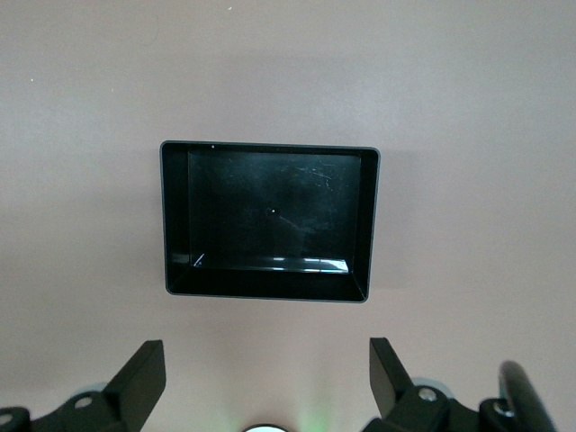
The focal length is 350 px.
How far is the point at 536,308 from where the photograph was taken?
2.081 ft

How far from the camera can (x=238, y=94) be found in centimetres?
58.1

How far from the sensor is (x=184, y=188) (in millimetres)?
578

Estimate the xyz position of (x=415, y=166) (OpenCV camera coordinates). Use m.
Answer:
(0.213, -0.086, 0.593)

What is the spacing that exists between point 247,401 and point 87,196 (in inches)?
19.78

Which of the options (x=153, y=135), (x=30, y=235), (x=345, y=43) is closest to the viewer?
(x=345, y=43)

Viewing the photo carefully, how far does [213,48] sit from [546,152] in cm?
58.1

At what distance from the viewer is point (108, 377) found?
0.702 metres

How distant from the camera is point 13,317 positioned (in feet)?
2.240

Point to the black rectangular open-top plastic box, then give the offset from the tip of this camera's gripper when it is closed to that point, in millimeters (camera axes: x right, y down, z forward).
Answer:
(177, 216), offset (-170, -61, 396)

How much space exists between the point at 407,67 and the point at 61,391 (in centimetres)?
91.0

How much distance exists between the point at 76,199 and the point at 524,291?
2.735 feet

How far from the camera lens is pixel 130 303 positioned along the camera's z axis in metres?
0.667

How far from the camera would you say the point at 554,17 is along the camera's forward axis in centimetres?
53.7

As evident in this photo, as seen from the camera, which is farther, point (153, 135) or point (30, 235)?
point (30, 235)

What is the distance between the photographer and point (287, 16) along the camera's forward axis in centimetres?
55.3

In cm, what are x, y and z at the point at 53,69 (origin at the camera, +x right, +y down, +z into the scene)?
(-40.2, -25.1, 58.5)

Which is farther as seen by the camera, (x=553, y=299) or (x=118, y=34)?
(x=553, y=299)
